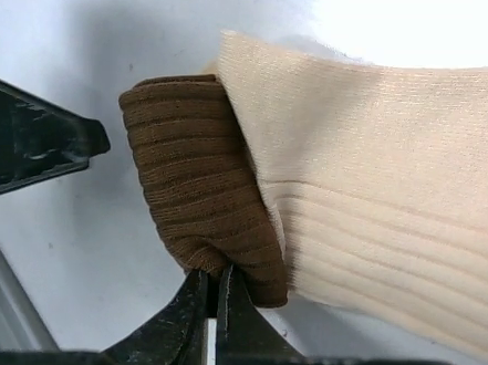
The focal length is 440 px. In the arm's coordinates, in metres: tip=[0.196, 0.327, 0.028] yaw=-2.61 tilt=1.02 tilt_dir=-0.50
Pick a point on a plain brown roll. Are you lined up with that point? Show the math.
Plain brown roll: pixel (186, 141)
Going straight down, the gripper lands at: (256, 268)
Gap right in the image ≈ -0.004 m
Gap up in the image ≈ 0.045 m
Image right, in the arm's axes = (cos(yaw), sin(yaw)) = (cos(-2.61), sin(-2.61)) = (-0.862, -0.507)
Image up, in the arm's axes = (-sin(yaw), cos(yaw)) = (0.507, -0.862)
Move = gap right × image right + gap up × image up = -0.004 × (-0.862, -0.507) + 0.045 × (0.507, -0.862) = (0.026, -0.037) m
Goal = tip + move = (0.196, 0.327) + (0.026, -0.037) = (0.222, 0.290) m
Length of the move = √(0.026² + (-0.037)²) = 0.045 m
Lined up (within 0.02 m)? 0.045 ≥ 0.02, so no
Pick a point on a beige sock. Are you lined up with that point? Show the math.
Beige sock: pixel (419, 188)
Going straight down, the gripper lands at: (256, 268)
Gap right in the image ≈ 0.058 m
Gap up in the image ≈ 0.030 m
Image right, in the arm's axes = (cos(yaw), sin(yaw)) = (cos(-2.61), sin(-2.61)) = (-0.862, -0.507)
Image up, in the arm's axes = (-sin(yaw), cos(yaw)) = (0.507, -0.862)
Move = gap right × image right + gap up × image up = 0.058 × (-0.862, -0.507) + 0.030 × (0.507, -0.862) = (-0.035, -0.055) m
Goal = tip + move = (0.196, 0.327) + (-0.035, -0.055) = (0.161, 0.272) m
Length of the move = √((-0.035)² + (-0.055)²) = 0.065 m
Lined up (within 0.02 m)? 0.065 ≥ 0.02, so no
